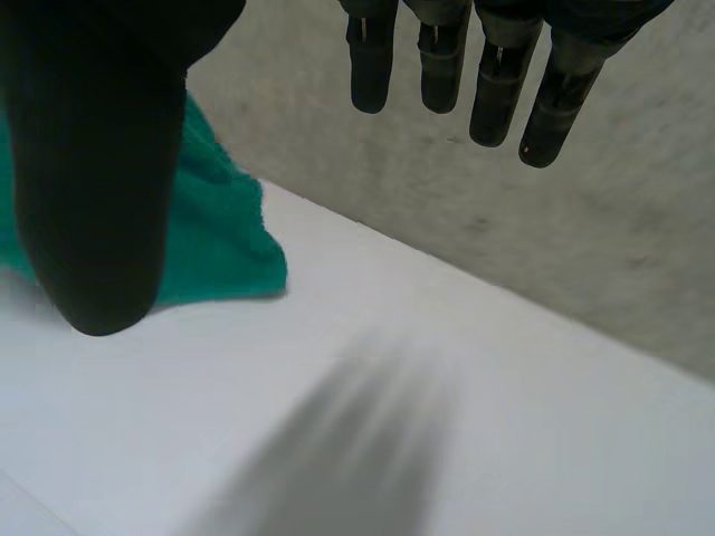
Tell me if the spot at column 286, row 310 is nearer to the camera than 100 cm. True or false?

True.

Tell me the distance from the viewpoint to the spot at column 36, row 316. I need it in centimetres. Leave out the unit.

39.3

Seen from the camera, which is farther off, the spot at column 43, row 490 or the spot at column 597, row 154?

spot at column 597, row 154

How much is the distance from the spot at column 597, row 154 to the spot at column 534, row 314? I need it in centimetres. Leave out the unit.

21.8

